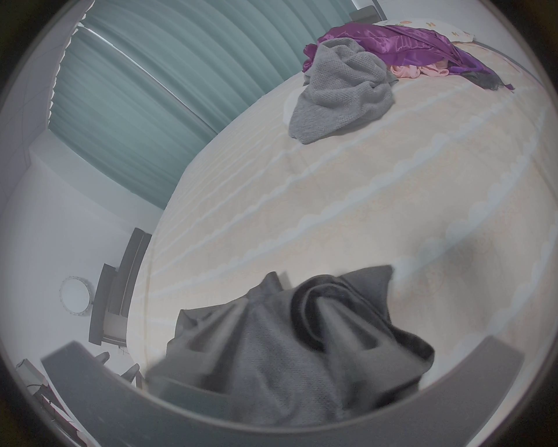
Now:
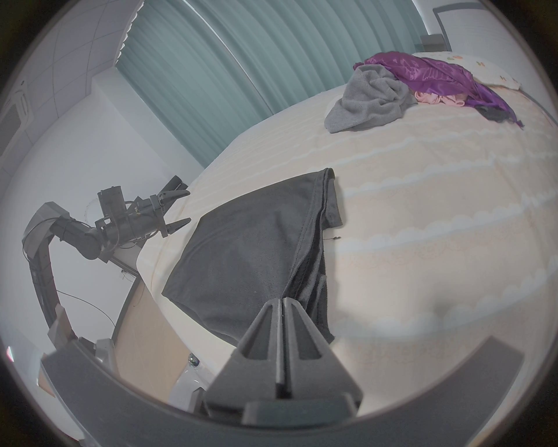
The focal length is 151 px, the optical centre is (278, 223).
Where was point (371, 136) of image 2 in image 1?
[375, 138]
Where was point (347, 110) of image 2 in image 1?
[321, 106]
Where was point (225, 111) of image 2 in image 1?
[166, 144]
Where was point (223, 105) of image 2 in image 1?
[162, 139]
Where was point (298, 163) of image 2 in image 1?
[276, 207]
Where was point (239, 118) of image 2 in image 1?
[183, 147]
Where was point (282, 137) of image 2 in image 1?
[235, 163]
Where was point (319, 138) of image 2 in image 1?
[292, 156]
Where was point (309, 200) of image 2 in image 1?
hidden
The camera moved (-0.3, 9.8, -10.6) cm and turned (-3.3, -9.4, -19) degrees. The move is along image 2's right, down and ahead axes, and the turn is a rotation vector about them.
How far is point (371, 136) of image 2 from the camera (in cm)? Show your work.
Match in image 1: (375, 138)
Lens distortion: too large to triangulate
Depth by eye ≈ 22.5 cm
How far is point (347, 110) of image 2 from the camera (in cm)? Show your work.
Match in image 1: (321, 106)
Lens distortion: too large to triangulate
Depth by eye ≈ 26.2 cm
